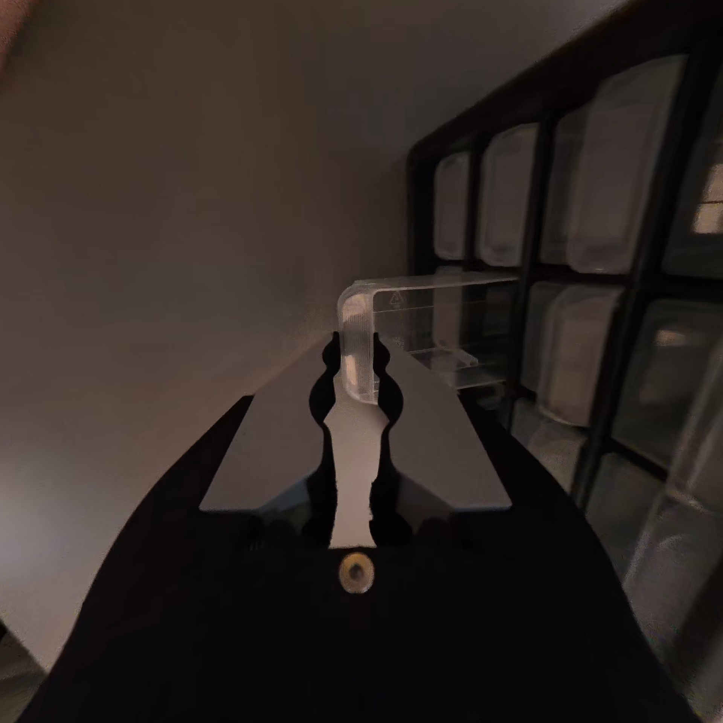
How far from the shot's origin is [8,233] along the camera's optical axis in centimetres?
16.5

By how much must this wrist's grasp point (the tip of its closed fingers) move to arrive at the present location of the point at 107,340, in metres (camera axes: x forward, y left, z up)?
(0.043, 0.163, 0.000)

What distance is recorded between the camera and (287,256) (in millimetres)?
209

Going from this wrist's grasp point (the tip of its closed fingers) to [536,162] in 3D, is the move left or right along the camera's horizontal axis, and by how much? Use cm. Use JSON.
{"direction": "right", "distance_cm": 7.2}

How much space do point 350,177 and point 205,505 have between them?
209 mm

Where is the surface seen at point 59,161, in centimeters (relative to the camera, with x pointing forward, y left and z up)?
(16.1, 16.0, 10.6)

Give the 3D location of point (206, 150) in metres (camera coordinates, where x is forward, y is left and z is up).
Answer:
(0.177, 0.090, 0.123)

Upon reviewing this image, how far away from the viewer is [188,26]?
157mm

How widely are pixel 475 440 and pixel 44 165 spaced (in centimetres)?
24.6

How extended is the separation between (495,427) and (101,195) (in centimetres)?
23.1

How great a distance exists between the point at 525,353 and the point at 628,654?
12.1 cm

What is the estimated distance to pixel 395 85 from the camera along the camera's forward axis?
0.631ft

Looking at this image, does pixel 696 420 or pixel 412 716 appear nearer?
pixel 412 716

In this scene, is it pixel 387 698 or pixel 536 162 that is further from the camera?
pixel 536 162

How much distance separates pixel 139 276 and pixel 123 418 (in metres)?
0.102

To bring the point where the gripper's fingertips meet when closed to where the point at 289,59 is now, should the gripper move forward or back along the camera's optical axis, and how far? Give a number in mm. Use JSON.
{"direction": "forward", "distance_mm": 20}

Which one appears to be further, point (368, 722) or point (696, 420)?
point (696, 420)

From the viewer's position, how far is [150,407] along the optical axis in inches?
8.59

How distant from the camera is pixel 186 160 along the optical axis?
0.577 ft

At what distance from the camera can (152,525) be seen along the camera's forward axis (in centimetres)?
6.1

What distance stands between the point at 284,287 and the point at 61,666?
0.648 feet

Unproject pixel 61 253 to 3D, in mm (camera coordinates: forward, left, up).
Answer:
(175, 173, 62)

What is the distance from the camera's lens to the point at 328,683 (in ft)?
0.129

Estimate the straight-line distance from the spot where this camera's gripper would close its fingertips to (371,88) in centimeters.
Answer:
16.1

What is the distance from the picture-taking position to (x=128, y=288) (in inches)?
7.46

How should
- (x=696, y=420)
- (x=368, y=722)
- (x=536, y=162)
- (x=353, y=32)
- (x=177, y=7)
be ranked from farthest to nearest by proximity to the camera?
(x=353, y=32), (x=177, y=7), (x=536, y=162), (x=696, y=420), (x=368, y=722)

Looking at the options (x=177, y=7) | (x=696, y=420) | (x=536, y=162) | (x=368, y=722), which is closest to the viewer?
(x=368, y=722)
